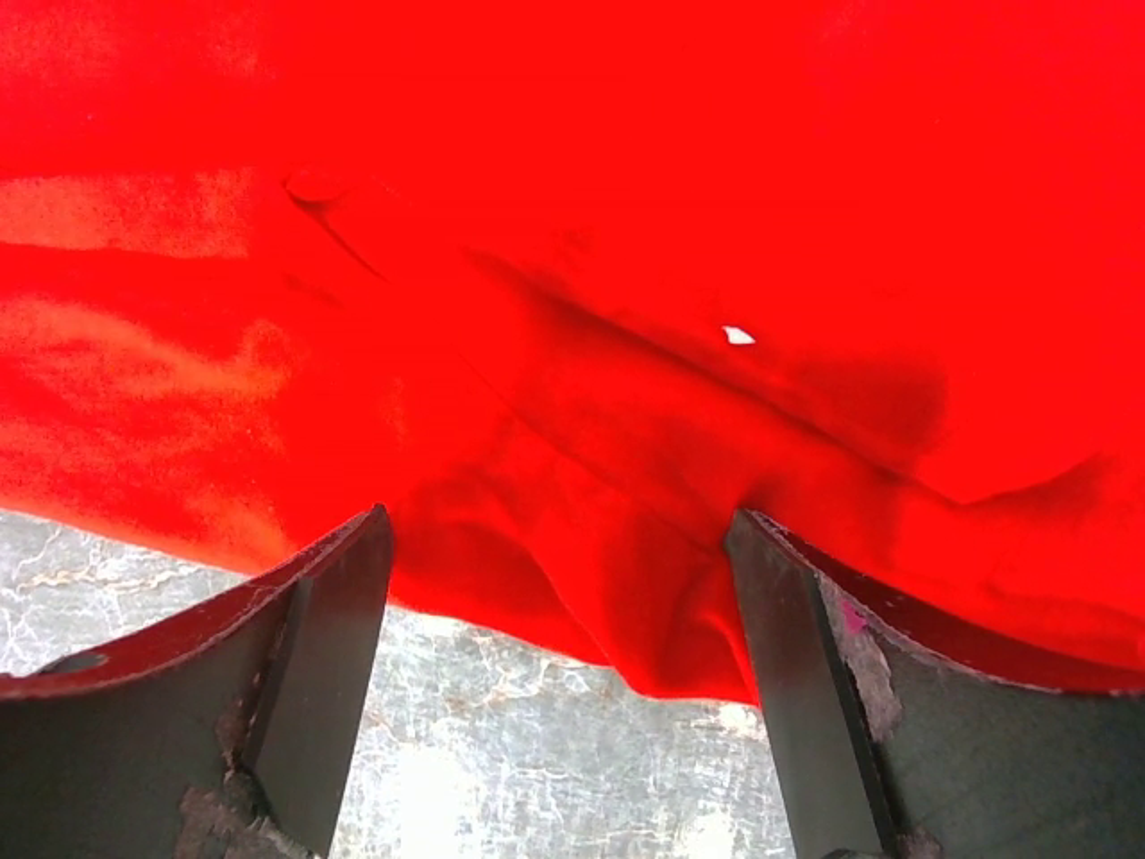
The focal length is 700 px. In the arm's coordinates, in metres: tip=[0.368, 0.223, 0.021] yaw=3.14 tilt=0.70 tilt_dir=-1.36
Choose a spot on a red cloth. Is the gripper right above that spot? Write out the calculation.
Red cloth: pixel (419, 258)
Spot straight below the gripper: (561, 526)
Error right in the image: about -0.028 m
Error up in the image: about 0.056 m
Image right, in the arm's axes = (cos(yaw), sin(yaw)) = (cos(3.14), sin(3.14)) = (-1.000, 0.002)
Image up, in the arm's axes = (-sin(yaw), cos(yaw)) = (-0.002, -1.000)
Move = error right * image right + error up * image up = -0.028 * (-1.000, 0.002) + 0.056 * (-0.002, -1.000) = (0.028, -0.056) m
New position = tip + move = (0.368, 0.223) + (0.028, -0.056) = (0.396, 0.167) m
Length of the move = sqrt(0.028^2 + (-0.056)^2) = 0.063 m
Lined up (within 0.02 m)? 0.063 >= 0.02, so no
